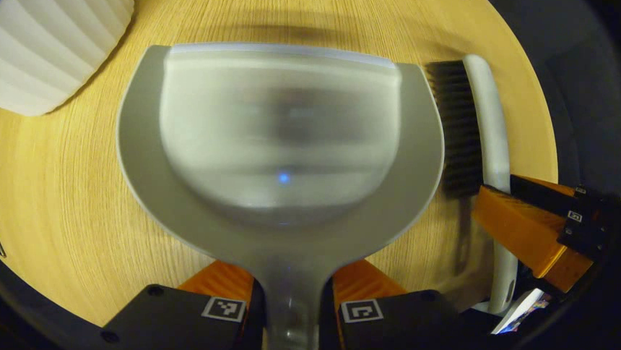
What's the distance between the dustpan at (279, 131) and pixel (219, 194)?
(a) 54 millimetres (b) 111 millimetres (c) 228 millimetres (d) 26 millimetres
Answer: a
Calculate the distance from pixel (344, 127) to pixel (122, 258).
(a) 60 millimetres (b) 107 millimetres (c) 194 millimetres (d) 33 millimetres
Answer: c
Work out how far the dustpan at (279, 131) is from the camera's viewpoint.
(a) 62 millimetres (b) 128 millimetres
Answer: b
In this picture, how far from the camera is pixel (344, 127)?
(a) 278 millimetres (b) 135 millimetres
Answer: b
